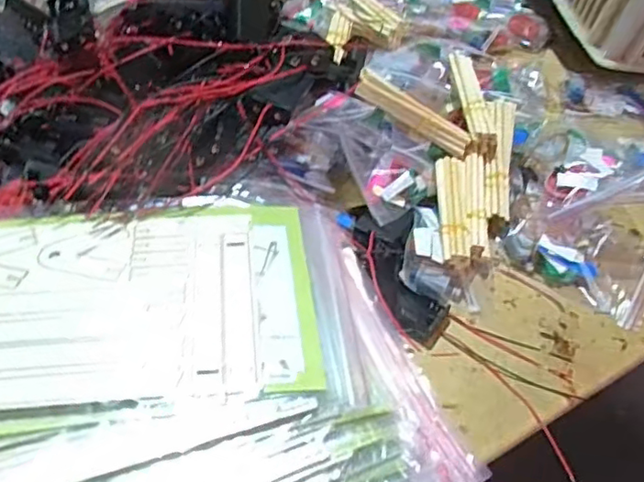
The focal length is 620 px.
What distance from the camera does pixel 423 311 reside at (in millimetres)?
424

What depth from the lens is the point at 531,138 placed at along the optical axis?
0.514 m

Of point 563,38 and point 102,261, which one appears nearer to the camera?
point 102,261

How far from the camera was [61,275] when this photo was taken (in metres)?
0.351

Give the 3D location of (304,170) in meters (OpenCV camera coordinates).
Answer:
(-0.013, -0.052, 0.456)

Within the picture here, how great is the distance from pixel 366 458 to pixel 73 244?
209 millimetres

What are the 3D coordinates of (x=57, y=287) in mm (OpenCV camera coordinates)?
(-148, 26, 345)

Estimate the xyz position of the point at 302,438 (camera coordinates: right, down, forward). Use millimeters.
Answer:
(-10, 98, 305)

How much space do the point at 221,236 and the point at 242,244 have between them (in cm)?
1.4

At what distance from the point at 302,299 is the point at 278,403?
2.58 inches

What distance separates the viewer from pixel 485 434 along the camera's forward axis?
1.232 feet

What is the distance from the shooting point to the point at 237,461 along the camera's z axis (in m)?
0.296

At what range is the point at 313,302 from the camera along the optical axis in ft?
1.145

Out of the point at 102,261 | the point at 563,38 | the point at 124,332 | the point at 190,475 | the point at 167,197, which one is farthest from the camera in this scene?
the point at 563,38

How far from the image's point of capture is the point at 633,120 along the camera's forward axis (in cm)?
60.2

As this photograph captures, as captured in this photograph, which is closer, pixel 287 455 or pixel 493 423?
pixel 287 455

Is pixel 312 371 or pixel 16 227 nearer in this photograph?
pixel 312 371

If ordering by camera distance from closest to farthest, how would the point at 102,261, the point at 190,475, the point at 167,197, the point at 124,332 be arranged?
the point at 190,475
the point at 124,332
the point at 102,261
the point at 167,197

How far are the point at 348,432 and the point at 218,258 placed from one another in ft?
0.409

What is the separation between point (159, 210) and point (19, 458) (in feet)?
0.548

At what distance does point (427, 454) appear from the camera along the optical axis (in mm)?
323

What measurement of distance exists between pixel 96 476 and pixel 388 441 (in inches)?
5.57

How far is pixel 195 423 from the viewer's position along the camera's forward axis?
0.967 ft
